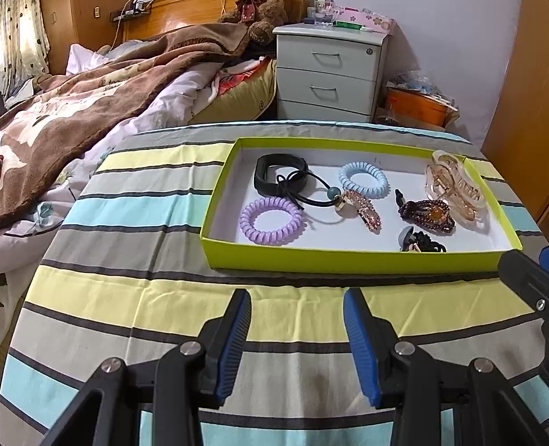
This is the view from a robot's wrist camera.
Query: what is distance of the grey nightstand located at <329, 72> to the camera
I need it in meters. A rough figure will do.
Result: 0.88 m
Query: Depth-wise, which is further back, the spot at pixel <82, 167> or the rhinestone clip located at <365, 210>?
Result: the spot at pixel <82, 167>
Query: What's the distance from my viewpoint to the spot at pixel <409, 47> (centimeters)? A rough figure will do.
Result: 100 cm
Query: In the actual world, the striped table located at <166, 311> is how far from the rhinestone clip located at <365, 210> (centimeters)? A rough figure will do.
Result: 19 cm
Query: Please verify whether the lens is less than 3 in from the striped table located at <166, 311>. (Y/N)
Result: N
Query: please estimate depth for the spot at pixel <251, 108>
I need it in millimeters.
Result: 941 mm
